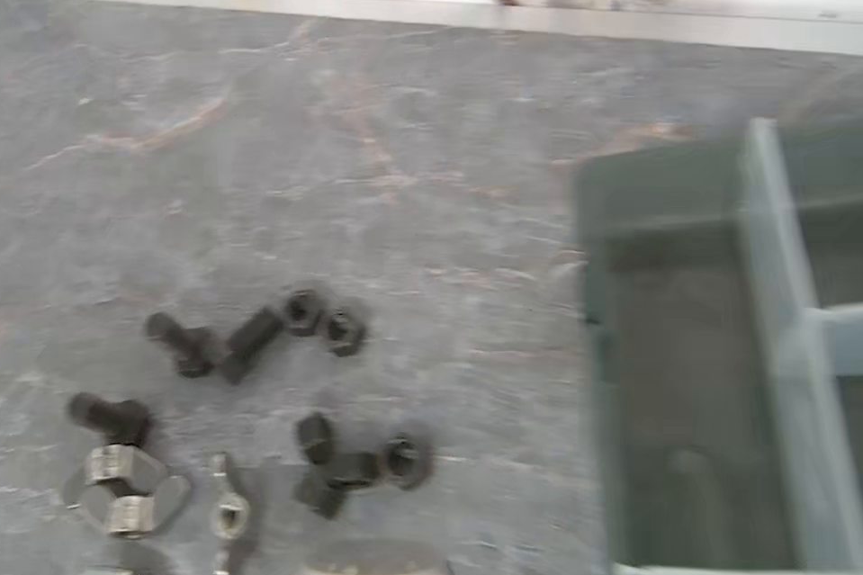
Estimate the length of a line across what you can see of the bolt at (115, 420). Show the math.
Physical size ≈ 4.1 cm
Edges: (68, 413), (148, 426)
Apparent size = √((148 − 68)² + (426 − 413)²) = 81 px
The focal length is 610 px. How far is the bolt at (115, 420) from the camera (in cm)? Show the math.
Distance = focal length × physical size ÷ apparent size = 610 × 4.1 ÷ 81 = 30.9 cm
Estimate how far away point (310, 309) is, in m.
0.318
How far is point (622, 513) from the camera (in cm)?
23.6
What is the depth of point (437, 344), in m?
0.293
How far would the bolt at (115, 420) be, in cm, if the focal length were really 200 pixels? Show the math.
Distance = focal length × physical size ÷ apparent size = 200 × 4.1 ÷ 81 = 10.1 cm
